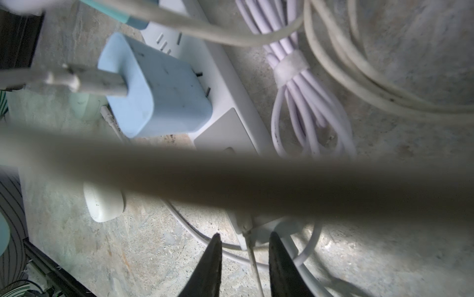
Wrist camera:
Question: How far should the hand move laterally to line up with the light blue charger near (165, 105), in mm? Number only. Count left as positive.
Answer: 35

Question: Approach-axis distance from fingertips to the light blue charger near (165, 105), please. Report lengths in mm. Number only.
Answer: 13

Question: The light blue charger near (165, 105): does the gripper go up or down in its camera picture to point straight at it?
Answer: up

